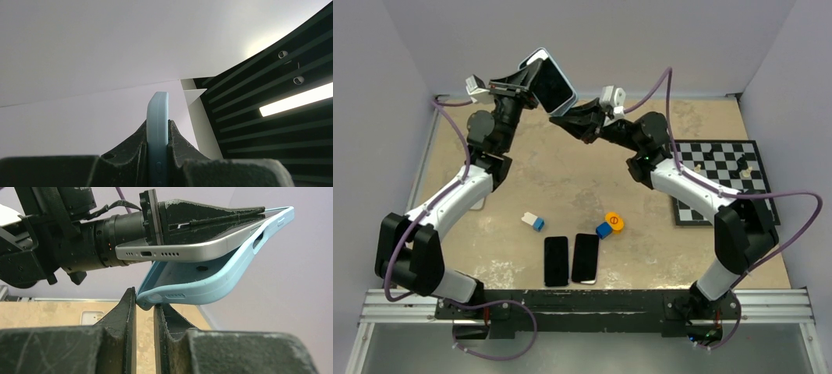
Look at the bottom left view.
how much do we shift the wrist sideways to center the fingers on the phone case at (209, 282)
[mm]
right 27mm
